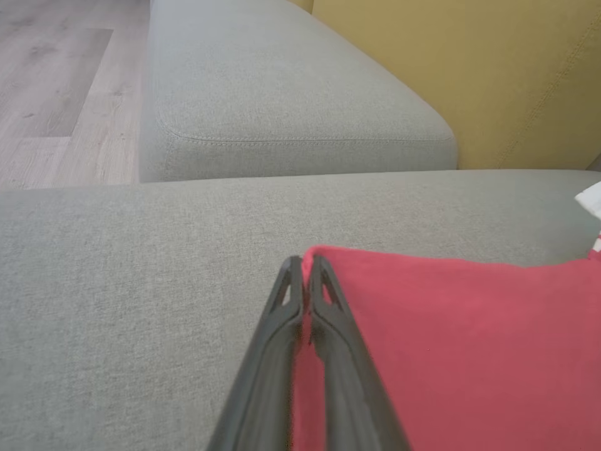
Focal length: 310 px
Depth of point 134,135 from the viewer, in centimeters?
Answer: Point 134,135 sits about 99.6 centimeters away.
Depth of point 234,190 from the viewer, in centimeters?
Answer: Point 234,190 sits about 29.5 centimeters away.
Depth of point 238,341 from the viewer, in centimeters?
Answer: Point 238,341 sits about 17.3 centimeters away.
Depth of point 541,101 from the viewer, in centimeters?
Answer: Point 541,101 sits about 50.0 centimeters away.
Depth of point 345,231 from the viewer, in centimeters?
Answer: Point 345,231 sits about 25.7 centimeters away.
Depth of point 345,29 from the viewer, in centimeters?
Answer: Point 345,29 sits about 103.8 centimeters away.
